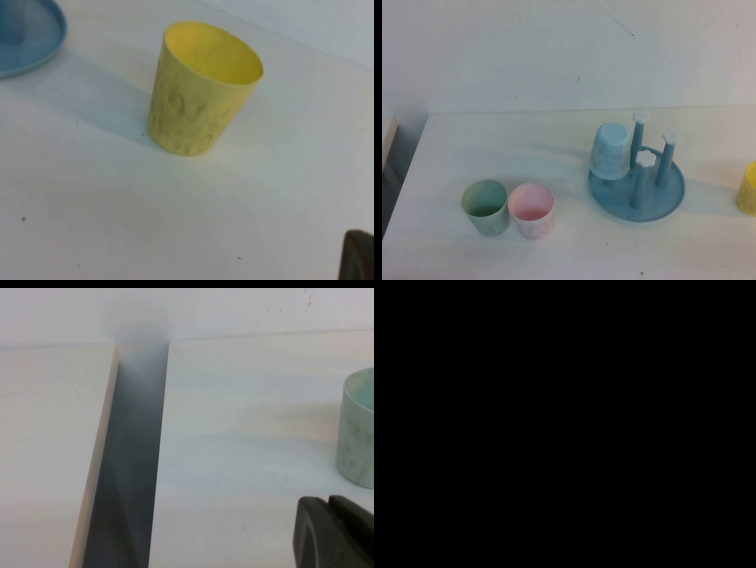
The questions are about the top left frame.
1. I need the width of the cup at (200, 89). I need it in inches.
Around 2.7 in, I'd say.
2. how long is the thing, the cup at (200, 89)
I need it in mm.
Estimated 104 mm.
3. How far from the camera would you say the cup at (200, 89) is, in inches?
Estimated at 10.7 in.
